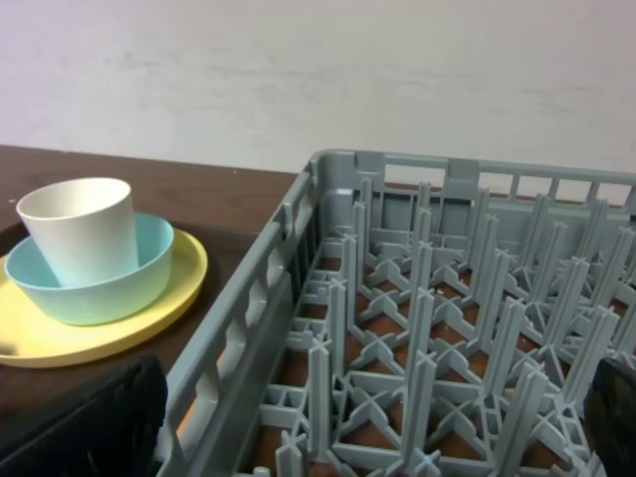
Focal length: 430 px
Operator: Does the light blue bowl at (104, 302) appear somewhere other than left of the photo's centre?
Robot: no
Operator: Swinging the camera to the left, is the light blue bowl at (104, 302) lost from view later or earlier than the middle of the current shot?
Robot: later
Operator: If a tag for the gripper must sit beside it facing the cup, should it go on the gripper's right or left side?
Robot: left
